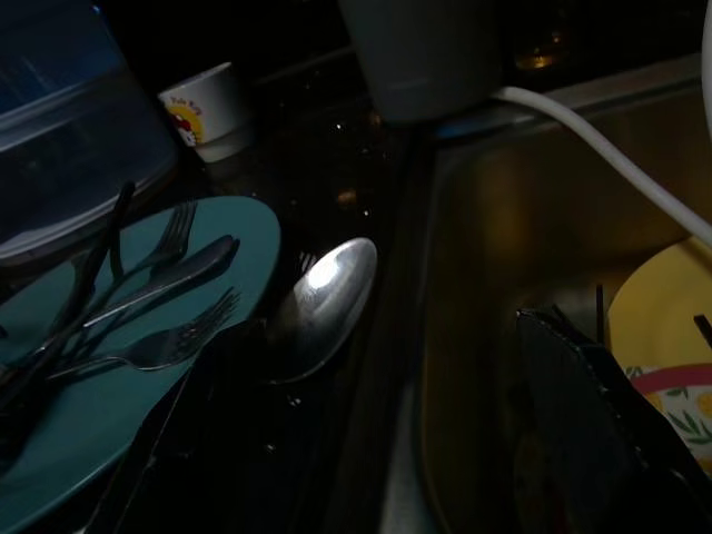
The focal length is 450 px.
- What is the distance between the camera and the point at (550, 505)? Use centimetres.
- 30 centimetres
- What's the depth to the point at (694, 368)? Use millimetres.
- 310 millimetres
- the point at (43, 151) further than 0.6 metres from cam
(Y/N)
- N
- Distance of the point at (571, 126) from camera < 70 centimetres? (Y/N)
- Y
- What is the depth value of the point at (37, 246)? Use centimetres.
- 42 centimetres
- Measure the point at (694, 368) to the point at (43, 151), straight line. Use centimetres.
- 55 centimetres
